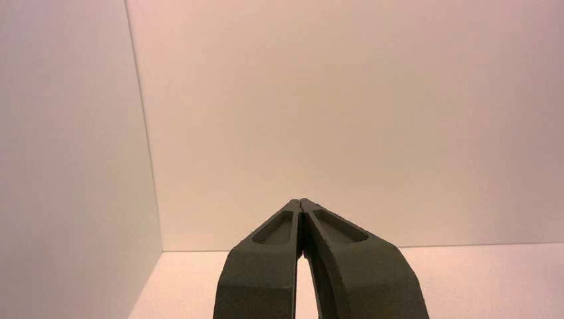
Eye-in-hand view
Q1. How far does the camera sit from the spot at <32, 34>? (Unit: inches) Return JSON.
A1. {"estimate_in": 13.2}

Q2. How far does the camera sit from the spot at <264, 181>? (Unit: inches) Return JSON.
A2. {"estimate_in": 25.0}

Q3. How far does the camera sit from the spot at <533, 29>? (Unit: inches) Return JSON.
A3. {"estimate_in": 21.0}

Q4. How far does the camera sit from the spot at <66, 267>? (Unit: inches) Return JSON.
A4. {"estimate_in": 15.3}

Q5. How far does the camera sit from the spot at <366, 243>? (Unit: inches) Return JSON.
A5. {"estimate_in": 3.5}

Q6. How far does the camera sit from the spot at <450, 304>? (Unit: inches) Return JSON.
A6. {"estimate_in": 21.4}

